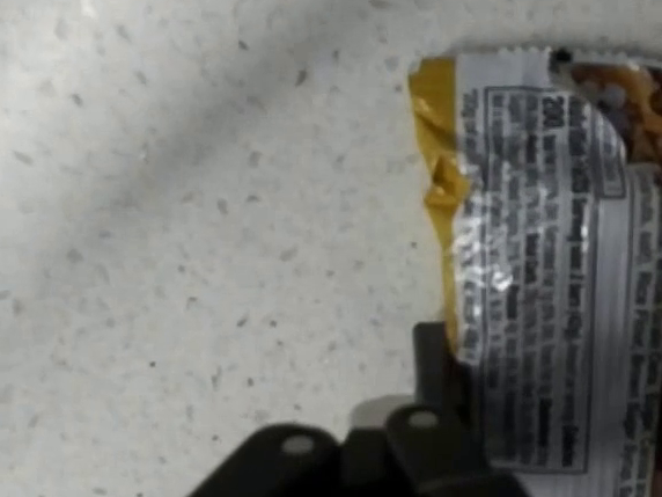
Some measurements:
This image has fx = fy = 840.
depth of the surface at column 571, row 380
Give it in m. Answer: It's 0.140 m away.
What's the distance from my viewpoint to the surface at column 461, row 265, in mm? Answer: The depth is 140 mm.
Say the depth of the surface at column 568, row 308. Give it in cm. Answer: I'd estimate 13.7 cm.
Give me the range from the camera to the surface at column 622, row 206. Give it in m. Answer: 0.131 m.
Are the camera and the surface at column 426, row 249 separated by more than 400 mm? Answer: no
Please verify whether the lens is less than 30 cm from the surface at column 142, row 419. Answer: yes
